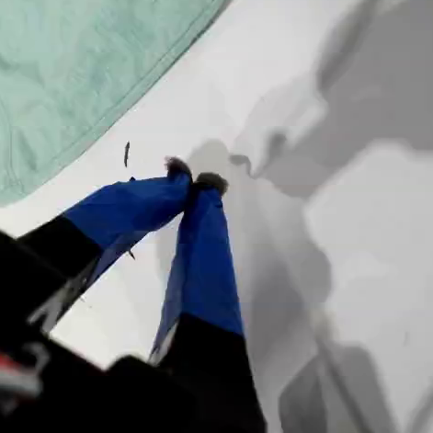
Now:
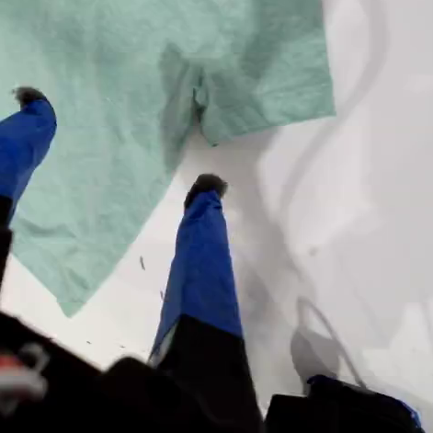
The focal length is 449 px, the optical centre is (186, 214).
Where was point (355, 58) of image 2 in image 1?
out of view
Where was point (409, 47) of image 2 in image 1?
out of view
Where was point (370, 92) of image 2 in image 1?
out of view
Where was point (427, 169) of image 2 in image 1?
out of view
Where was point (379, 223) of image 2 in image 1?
out of view
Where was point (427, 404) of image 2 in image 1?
out of view
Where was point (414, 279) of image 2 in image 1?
out of view
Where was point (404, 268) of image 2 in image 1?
out of view
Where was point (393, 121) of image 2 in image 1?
out of view
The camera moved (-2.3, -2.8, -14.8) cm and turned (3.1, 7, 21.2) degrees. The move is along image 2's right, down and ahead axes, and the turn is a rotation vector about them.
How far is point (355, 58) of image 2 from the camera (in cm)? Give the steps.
In image 1: out of view, so can't triangulate
Depth ≈ 27.0 cm
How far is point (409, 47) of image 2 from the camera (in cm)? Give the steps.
In image 1: out of view, so can't triangulate
Depth ≈ 25.7 cm
